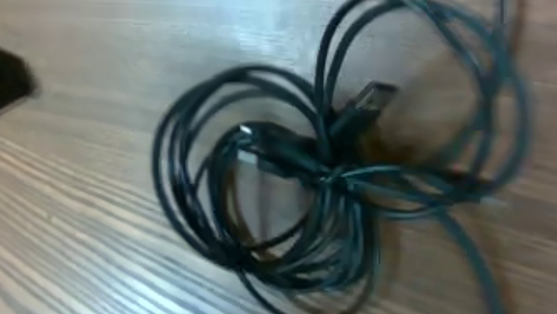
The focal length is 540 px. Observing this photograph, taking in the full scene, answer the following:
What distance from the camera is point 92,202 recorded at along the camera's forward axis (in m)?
0.331

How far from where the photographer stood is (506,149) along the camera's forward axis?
23.0cm

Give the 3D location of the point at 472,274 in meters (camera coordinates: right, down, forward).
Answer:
(0.077, 0.048, 0.236)

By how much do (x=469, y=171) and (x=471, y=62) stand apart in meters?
0.044

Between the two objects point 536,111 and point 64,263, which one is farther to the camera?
point 64,263

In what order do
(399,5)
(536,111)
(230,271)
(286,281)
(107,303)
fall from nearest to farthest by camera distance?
(536,111) < (399,5) < (286,281) < (230,271) < (107,303)

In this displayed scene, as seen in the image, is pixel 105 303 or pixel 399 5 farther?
pixel 105 303

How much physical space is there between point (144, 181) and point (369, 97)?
0.139 m

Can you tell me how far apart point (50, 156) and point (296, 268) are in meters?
0.189

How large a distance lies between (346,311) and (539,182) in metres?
0.098

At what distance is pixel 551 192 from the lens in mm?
223

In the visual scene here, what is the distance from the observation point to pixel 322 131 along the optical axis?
0.793 ft

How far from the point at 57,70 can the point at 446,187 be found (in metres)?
0.248

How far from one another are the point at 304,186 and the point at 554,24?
118 millimetres

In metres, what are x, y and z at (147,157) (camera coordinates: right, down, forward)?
(-0.077, 0.001, 0.310)

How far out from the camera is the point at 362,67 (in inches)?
9.96

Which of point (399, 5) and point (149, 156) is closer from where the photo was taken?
point (399, 5)

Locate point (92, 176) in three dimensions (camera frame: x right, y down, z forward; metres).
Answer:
(-0.118, 0.012, 0.330)

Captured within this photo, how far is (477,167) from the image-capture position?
23.4cm

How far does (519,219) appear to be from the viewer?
228 millimetres

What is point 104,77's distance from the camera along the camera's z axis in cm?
32.3

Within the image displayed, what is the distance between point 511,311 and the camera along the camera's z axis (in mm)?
231

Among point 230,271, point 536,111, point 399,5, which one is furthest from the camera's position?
point 230,271
